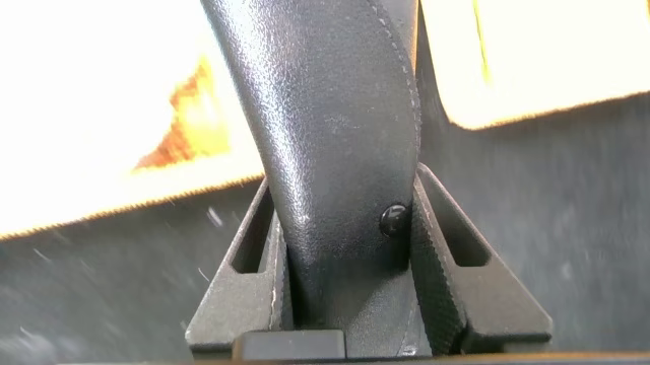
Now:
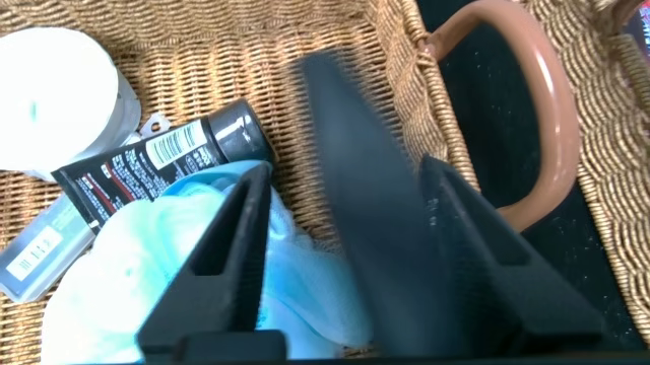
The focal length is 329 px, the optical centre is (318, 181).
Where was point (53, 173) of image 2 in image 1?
out of view
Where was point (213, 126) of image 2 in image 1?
out of view
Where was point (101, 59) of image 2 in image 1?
out of view
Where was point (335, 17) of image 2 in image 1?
out of view
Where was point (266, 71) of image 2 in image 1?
out of view
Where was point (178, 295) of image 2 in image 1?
on the gripper
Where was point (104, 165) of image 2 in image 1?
out of view
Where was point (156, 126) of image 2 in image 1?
out of view
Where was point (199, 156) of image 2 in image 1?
out of view
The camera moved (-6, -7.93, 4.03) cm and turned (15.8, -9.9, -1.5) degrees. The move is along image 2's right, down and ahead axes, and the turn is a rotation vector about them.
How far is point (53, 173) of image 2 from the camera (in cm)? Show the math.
In image 1: out of view, so can't triangulate
Depth by eye ≈ 20.7 cm
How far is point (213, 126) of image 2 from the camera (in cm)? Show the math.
In image 1: out of view, so can't triangulate
Depth by eye ≈ 19.8 cm
